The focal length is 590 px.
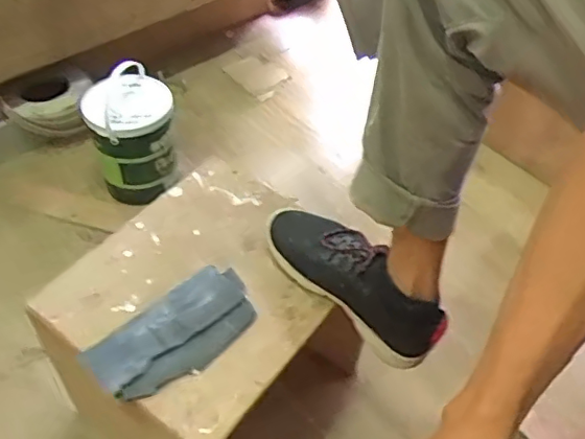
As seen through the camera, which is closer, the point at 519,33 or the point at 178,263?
the point at 519,33

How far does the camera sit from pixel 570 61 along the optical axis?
425 mm

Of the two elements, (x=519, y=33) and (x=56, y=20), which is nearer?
(x=519, y=33)

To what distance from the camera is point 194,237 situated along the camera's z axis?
0.82m

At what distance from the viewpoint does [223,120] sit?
147.8 centimetres

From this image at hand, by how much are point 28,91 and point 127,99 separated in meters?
0.28

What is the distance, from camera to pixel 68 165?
134.4 centimetres

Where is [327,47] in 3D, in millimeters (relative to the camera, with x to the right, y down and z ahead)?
(119, -584, 1999)

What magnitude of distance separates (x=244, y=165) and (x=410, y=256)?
80.8cm

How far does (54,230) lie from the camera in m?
1.22

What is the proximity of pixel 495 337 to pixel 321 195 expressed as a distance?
3.393 feet

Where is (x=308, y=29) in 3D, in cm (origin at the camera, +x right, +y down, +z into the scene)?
(5.4, -62.7, 194.5)

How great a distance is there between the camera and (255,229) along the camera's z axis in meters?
0.83

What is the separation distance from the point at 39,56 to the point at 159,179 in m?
0.34

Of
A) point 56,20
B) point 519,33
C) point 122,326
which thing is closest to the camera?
point 519,33

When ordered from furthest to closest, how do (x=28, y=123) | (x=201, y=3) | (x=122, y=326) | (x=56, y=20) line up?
(x=201, y=3), (x=28, y=123), (x=56, y=20), (x=122, y=326)

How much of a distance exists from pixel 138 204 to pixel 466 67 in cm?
89.2

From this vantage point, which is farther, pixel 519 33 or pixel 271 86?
pixel 271 86

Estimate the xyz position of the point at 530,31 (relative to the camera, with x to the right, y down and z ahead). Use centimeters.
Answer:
(16.9, -13.4, 41.9)

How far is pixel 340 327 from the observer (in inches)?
40.57

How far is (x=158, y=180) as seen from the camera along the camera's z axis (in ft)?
4.03

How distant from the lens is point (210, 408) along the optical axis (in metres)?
0.65

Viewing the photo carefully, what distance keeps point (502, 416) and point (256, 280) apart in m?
0.45
